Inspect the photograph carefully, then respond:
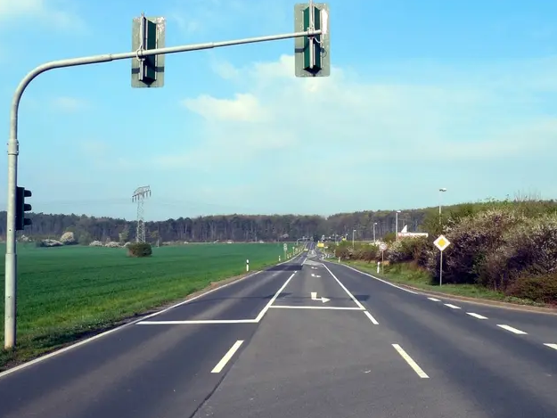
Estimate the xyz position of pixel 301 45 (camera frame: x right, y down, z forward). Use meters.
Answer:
(0.40, -2.81, 10.54)

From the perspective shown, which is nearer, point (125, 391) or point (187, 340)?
point (125, 391)

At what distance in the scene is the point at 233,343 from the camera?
12477 mm

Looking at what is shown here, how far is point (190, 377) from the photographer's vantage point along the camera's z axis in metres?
9.07

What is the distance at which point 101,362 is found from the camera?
1035 centimetres

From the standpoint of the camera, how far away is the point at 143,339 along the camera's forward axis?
13.1 metres

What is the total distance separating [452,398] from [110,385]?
15.1 feet

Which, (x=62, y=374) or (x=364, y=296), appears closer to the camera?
(x=62, y=374)

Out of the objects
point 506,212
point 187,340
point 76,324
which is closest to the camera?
point 187,340

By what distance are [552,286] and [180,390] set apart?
16913 millimetres

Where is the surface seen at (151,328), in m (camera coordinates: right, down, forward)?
(-3.09, 2.92, 15.01)

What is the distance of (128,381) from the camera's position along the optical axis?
877 centimetres

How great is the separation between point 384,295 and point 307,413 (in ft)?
68.4

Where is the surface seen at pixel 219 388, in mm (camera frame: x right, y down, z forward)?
(-801, 2438, 8366)

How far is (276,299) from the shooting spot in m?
23.8

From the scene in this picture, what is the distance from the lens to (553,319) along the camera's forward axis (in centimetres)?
1800

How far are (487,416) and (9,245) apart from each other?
9106 millimetres

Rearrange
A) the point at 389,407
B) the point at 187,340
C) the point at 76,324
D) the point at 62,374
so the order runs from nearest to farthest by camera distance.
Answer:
1. the point at 389,407
2. the point at 62,374
3. the point at 187,340
4. the point at 76,324

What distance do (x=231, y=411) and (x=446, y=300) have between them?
63.9 ft

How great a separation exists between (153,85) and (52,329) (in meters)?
7.07

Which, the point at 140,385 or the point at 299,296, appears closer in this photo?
the point at 140,385

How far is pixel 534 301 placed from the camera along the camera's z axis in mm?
22119

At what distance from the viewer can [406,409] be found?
287 inches
